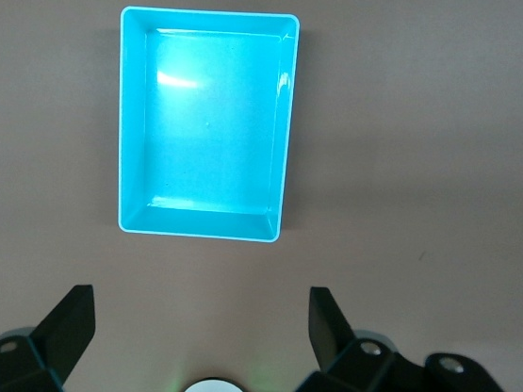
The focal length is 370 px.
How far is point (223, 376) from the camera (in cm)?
70.4
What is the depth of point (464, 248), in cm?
64.1
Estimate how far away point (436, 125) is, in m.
0.60
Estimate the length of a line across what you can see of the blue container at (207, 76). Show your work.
Actual size ≈ 32.7 cm
Edge pixels: (199, 236), (210, 11)
Size in the image = √((210 - 199)² + (236 - 11)²) = 225 px
